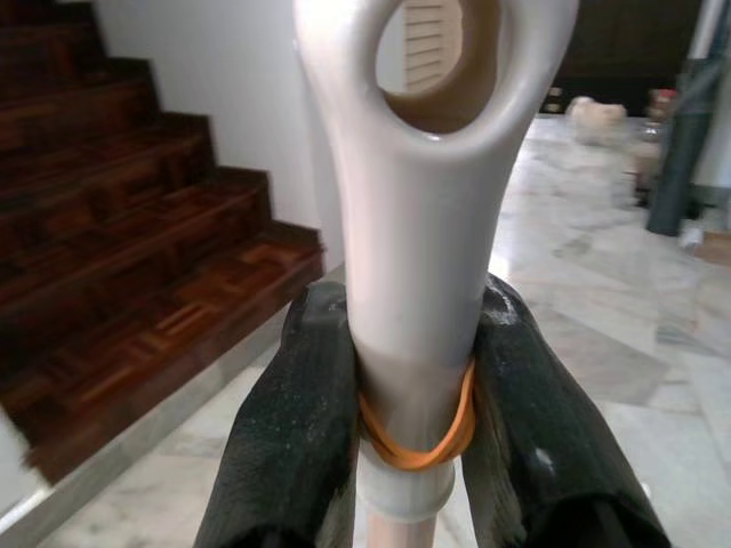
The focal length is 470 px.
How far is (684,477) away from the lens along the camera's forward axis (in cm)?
92.7

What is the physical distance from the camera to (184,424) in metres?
1.111

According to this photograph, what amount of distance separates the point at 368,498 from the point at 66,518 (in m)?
1.119

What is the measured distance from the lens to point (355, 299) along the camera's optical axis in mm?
69

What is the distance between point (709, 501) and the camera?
89.2 centimetres

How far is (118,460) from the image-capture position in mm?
984

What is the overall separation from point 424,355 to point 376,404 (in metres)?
0.011

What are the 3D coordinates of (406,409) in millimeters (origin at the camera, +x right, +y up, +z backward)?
(6, -21, -72)

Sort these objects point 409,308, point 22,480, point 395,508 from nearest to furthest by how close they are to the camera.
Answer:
point 409,308 < point 395,508 < point 22,480

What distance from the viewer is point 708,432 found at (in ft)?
3.305

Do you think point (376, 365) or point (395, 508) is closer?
point (376, 365)

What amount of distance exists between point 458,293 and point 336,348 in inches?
0.76

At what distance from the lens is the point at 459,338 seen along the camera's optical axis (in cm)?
6.8

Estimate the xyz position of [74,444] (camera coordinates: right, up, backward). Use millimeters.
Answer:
(-574, -336, -904)

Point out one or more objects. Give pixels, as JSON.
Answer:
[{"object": "broom handle", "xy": [416, 228]}]

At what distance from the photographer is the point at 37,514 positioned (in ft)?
2.869
